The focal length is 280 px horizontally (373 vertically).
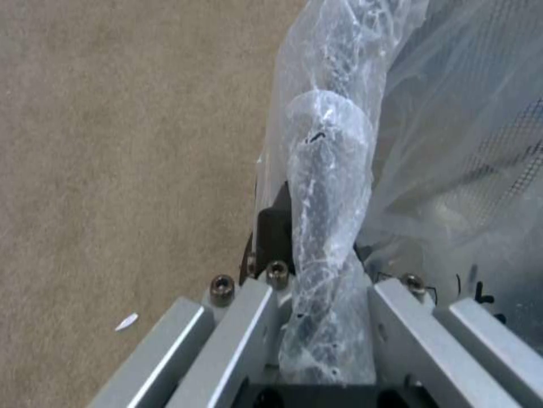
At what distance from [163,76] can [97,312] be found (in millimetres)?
311

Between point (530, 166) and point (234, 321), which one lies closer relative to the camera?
point (234, 321)

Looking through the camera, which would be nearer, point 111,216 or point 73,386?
point 73,386

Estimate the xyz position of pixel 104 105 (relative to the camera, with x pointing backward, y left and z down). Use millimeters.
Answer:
(-453, 282, -125)

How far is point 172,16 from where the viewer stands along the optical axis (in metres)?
0.54

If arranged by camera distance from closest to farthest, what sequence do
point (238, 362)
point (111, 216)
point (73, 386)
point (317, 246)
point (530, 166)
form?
point (238, 362) → point (317, 246) → point (530, 166) → point (73, 386) → point (111, 216)

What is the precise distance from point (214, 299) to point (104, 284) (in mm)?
343

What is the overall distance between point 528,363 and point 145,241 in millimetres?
402

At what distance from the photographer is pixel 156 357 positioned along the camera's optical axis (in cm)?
6.8

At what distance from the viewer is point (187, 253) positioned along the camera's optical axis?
1.267 ft

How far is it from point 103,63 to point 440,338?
0.58 metres

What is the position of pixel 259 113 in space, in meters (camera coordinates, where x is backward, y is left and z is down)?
(-0.484, 0.022, -0.121)

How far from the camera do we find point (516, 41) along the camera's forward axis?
0.505 feet

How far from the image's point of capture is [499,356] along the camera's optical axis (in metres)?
0.07

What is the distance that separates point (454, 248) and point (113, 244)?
0.40 meters

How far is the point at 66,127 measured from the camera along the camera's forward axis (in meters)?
0.43

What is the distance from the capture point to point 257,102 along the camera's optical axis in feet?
1.61

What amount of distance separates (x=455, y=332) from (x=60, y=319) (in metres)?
0.42

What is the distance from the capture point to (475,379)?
0.194 feet

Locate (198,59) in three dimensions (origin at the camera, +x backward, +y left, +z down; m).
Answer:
(-0.508, 0.137, -0.203)

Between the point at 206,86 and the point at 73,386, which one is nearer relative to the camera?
the point at 73,386

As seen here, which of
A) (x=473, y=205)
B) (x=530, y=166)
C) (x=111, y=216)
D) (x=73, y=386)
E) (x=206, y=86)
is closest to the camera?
(x=530, y=166)

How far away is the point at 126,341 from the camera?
0.34 m
